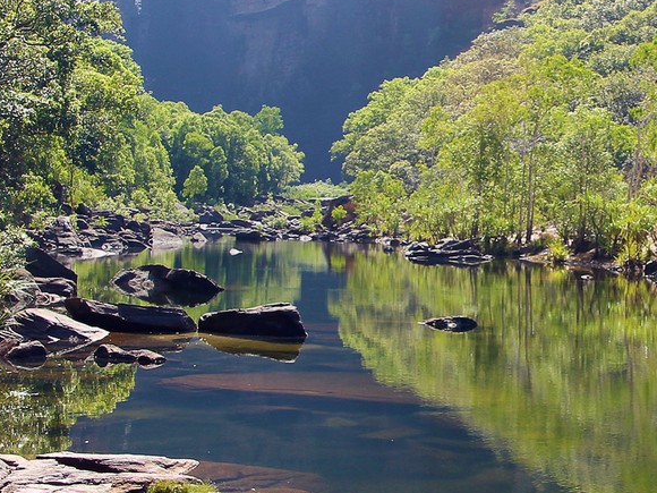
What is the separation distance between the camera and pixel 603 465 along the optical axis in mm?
15271

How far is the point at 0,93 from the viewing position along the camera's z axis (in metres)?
39.9

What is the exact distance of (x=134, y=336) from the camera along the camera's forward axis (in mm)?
30278

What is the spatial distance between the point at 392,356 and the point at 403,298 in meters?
15.5

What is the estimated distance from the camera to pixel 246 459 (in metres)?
15.8

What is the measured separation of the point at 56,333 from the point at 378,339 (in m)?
8.09

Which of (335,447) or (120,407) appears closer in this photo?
(335,447)

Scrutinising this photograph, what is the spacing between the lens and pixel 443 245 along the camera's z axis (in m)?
69.7

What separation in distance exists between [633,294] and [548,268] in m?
14.8

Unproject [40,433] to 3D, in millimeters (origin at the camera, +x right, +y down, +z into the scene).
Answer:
(-4220, 2782, 17424)

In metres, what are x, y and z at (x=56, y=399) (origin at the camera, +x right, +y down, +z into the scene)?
(-4.71, 2.69, 20.56)

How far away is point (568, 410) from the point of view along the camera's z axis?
1956 cm

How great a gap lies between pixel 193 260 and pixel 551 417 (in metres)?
47.7

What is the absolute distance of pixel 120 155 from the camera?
75.9 metres

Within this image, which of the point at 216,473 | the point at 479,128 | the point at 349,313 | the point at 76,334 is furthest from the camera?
the point at 479,128

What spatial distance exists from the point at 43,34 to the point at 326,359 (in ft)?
79.3

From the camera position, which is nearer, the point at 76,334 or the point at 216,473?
the point at 216,473

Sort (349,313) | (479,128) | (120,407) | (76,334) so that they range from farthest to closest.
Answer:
(479,128)
(349,313)
(76,334)
(120,407)

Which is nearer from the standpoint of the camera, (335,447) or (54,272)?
(335,447)

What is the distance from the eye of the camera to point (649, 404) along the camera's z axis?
20.0 m

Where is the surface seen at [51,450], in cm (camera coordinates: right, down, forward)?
(-377, 283, 1621)

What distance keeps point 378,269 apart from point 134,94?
604 inches

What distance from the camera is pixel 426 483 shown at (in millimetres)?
14431
